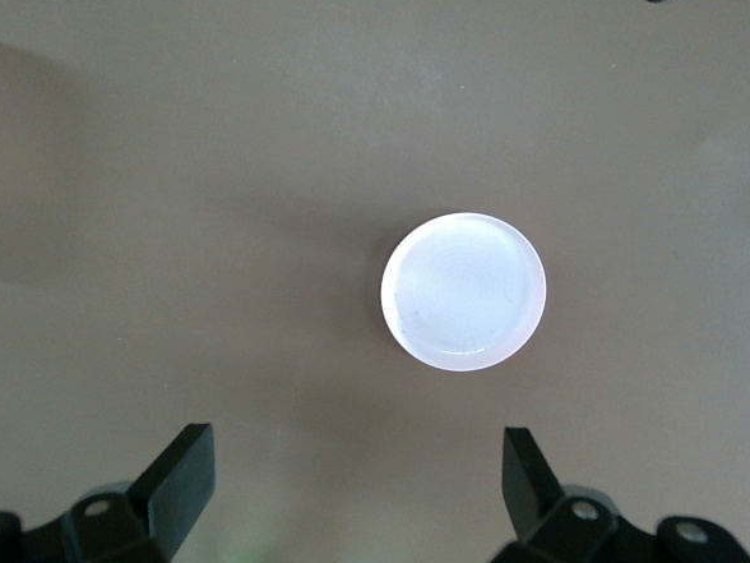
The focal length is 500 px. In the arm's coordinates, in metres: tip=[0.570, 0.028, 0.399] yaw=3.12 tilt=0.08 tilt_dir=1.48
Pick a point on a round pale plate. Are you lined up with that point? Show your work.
Round pale plate: pixel (464, 278)
Going straight down, the gripper lands at: (384, 241)
Error right in the image ~ 0.090 m
Error up in the image ~ -0.044 m
Image right, in the arm's axes = (cos(yaw), sin(yaw)) = (cos(3.12), sin(3.12)) = (-1.000, 0.022)
Image up, in the arm's axes = (-sin(yaw), cos(yaw)) = (-0.022, -1.000)
Move = error right * image right + error up * image up = 0.090 * (-1.000, 0.022) + (-0.044) * (-0.022, -1.000) = (-0.089, 0.046) m
Goal = tip + move = (0.570, 0.028) + (-0.089, 0.046) = (0.481, 0.074) m
Distance to move = sqrt((-0.089)**2 + 0.046**2) = 0.100 m
Lined up (within 0.02 m)? 0.100 >= 0.02, so no
